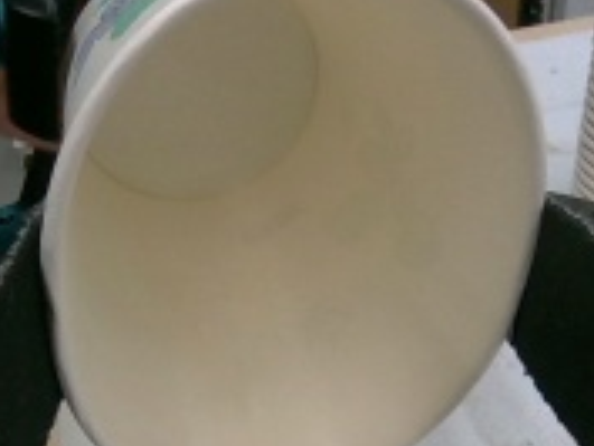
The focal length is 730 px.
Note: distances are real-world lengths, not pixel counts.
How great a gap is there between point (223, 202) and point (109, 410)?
78 millimetres

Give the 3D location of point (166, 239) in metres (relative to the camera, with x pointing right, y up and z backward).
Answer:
(-0.027, -0.004, -0.150)

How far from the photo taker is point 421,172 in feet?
0.408

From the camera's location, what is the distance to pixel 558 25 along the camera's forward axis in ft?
2.066

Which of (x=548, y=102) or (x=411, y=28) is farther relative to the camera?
(x=548, y=102)

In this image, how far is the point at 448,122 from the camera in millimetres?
111

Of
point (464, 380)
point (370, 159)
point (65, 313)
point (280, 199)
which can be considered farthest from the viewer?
point (280, 199)

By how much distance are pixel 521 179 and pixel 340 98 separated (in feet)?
0.162

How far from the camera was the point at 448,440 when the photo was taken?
24.3 cm

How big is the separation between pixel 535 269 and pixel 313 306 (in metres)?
0.043

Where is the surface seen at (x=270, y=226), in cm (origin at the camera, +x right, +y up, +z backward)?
(-0.6, -0.1, -15.6)

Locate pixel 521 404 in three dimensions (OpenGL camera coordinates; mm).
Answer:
(77, -63, -255)

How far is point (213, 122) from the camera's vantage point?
15.2 centimetres

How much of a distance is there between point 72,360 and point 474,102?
0.208 ft

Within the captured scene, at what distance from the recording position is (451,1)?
8.9 centimetres

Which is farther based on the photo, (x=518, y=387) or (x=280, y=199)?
(x=518, y=387)

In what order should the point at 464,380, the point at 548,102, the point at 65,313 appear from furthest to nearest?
1. the point at 548,102
2. the point at 464,380
3. the point at 65,313

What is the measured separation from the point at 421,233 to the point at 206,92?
52mm

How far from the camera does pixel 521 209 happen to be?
4.13 inches

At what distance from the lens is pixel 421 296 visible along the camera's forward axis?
0.123m

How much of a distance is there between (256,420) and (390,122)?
0.055m

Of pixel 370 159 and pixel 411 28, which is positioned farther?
pixel 370 159

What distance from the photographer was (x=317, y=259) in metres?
0.144
